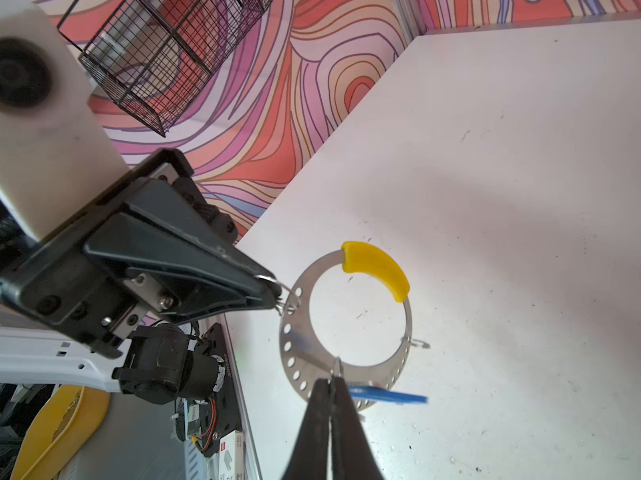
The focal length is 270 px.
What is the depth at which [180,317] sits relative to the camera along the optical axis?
0.153 meters

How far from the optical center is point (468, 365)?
0.848 ft

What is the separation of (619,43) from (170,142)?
0.717 metres

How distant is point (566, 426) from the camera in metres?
0.203

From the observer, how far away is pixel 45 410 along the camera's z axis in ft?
2.224

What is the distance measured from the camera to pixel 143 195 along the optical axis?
0.129 metres

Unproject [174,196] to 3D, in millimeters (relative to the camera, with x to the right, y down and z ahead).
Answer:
(-71, -20, 131)

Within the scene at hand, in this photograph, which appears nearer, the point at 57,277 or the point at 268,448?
the point at 57,277

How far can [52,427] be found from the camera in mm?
666

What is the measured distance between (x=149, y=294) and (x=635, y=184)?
0.407 meters

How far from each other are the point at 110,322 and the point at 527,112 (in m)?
0.486

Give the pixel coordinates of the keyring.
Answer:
[294, 345]

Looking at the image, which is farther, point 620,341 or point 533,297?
point 533,297

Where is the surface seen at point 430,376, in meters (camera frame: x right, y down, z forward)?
(0.113, 0.132, 0.274)

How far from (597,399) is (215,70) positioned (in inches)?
24.97

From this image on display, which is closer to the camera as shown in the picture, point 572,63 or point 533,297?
point 533,297

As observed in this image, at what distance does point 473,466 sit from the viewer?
8.81 inches

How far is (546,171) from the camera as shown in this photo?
0.302 meters
